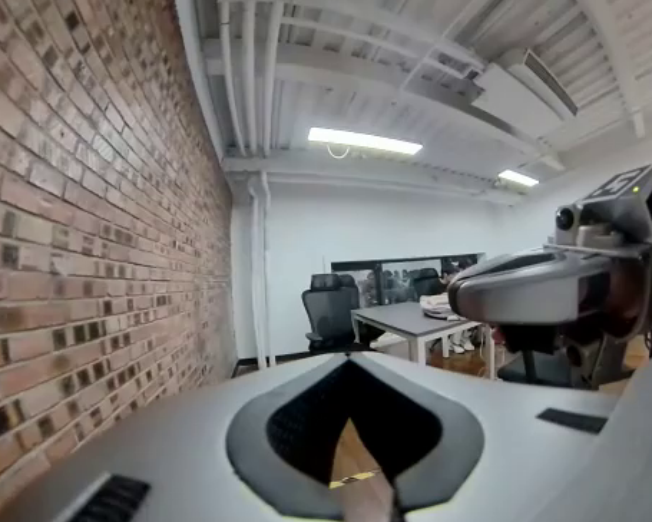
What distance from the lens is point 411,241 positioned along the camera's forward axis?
3377mm

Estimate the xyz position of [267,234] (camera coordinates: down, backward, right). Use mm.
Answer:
(-336, -2724, -754)

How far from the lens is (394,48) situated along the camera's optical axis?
3.414ft

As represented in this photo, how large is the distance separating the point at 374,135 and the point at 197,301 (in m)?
2.05

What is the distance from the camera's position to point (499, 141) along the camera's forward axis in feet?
7.42

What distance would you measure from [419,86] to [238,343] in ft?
11.52

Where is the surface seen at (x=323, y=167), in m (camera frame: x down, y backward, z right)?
(-1.186, -2.579, -0.047)

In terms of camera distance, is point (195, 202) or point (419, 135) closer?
point (195, 202)

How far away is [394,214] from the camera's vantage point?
10.947 feet

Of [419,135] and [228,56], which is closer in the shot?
[228,56]

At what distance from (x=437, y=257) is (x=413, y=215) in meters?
0.85

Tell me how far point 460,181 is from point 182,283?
4085 mm

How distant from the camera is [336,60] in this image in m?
1.35

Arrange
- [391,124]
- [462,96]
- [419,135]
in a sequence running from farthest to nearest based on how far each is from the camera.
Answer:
[419,135] → [391,124] → [462,96]

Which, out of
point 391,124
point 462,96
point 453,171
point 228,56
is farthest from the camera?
point 453,171

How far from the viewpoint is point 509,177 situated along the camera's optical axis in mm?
2614

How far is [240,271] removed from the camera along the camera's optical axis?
9.103 feet

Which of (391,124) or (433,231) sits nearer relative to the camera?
(391,124)

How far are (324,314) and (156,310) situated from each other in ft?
4.74

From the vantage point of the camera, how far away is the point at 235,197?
284.9 centimetres

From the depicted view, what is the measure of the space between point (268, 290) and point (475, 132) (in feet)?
11.15

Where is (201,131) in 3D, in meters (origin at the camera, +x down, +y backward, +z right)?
(-0.960, -1.368, -0.965)

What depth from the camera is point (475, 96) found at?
146.8 centimetres
